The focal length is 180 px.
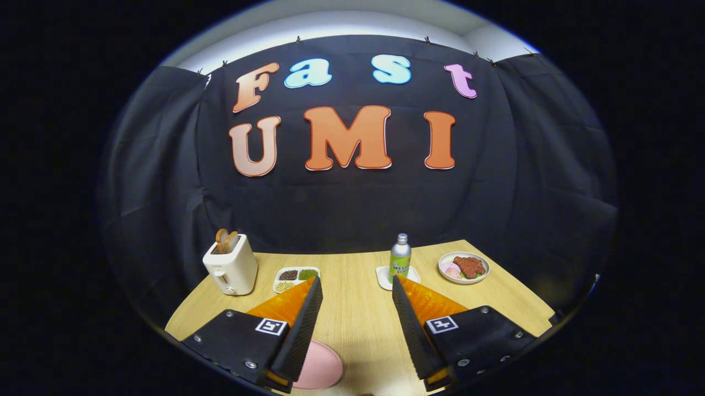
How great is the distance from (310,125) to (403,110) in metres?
0.388

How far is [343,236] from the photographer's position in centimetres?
82.6

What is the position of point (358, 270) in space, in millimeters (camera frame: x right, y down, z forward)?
(7, 265, 599)

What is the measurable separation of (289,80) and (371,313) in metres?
1.036

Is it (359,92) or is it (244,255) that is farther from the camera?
(359,92)

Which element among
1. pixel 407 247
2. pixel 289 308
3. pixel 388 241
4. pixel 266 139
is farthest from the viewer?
pixel 388 241

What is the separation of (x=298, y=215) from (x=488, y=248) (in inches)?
43.12

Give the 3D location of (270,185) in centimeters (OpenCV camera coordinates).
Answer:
(-39.0, -10.3, 74.9)

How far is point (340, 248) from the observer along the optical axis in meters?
0.848

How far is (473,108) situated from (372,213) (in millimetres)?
771

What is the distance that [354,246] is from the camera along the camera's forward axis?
0.842 metres

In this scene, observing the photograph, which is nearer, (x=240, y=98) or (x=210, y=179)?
(x=240, y=98)

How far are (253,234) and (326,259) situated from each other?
47.6 centimetres

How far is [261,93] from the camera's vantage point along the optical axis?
593mm

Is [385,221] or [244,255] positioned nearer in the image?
[244,255]

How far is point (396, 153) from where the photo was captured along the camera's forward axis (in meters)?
0.692

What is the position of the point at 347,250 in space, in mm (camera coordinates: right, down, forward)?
(-44, 251, 850)

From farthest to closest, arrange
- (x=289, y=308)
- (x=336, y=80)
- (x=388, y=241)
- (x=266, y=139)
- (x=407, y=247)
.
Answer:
(x=388, y=241) → (x=266, y=139) → (x=336, y=80) → (x=407, y=247) → (x=289, y=308)

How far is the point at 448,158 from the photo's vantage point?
27.30 inches

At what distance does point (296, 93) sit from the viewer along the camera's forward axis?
0.602 metres

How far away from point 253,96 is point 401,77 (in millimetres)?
684

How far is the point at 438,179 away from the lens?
72.7 cm

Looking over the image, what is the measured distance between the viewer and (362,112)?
2.067 feet
